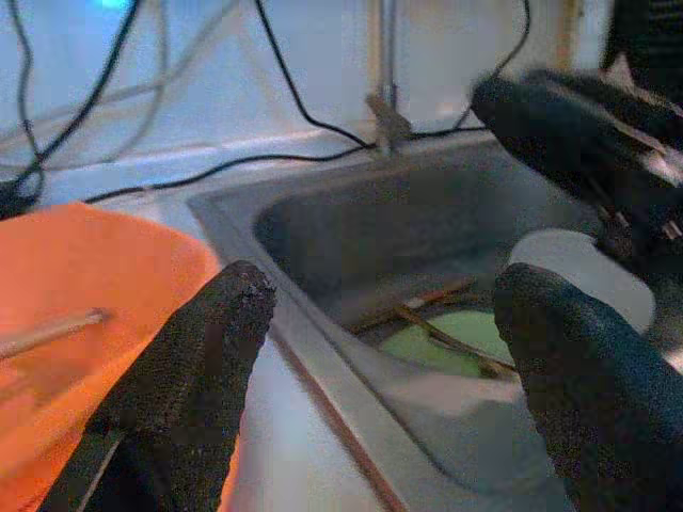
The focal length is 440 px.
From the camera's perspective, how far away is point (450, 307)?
54.6 cm

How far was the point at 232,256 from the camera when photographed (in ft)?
1.08

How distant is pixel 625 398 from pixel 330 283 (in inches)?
18.24

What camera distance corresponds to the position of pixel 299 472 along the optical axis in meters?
0.16

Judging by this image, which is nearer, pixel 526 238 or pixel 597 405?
pixel 597 405

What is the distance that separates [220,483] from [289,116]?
0.52 m

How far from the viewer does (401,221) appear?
1.816 feet

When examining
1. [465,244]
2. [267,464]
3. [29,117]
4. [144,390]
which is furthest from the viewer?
[465,244]

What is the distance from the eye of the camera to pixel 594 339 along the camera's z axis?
7.0cm

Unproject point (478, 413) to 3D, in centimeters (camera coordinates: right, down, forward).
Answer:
(5.6, 6.4, 17.6)

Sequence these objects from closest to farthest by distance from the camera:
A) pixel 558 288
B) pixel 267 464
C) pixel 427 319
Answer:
pixel 558 288 < pixel 267 464 < pixel 427 319

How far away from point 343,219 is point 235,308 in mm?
430

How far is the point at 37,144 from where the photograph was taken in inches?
16.34

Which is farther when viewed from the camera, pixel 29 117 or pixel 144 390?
pixel 29 117

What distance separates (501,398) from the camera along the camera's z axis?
183 mm

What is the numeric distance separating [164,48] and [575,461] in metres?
0.50

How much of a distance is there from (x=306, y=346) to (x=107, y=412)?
16.2 centimetres

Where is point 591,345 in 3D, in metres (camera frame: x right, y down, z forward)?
(0.040, 0.014, 0.069)

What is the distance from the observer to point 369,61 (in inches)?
22.11

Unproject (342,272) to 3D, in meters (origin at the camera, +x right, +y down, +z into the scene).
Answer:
(0.000, 0.018, 0.527)

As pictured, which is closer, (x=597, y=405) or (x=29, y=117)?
(x=597, y=405)

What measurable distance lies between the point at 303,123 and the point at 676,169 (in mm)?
473

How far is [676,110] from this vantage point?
0.496ft
